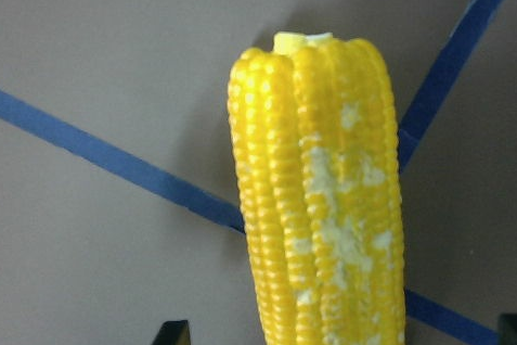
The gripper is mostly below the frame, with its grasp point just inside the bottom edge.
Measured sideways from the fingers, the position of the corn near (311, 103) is 0.009 meters to the left.
